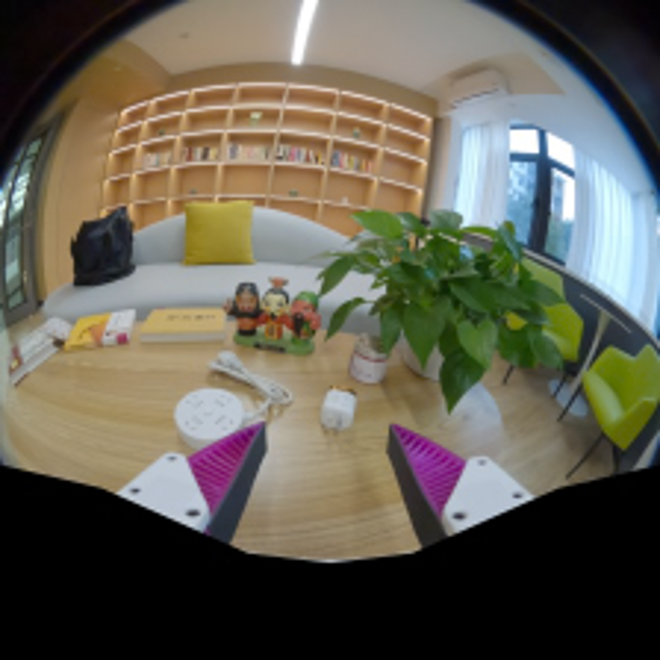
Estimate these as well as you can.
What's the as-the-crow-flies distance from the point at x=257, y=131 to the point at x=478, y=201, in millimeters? 2477 mm
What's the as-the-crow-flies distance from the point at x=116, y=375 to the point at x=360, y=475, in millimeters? 452 mm
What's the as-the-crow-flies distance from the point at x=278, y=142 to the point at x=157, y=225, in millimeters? 1794 mm
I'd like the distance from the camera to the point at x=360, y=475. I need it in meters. 0.290 m
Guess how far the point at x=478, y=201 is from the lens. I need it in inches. 88.5 in
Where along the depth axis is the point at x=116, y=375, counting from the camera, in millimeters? 345 mm
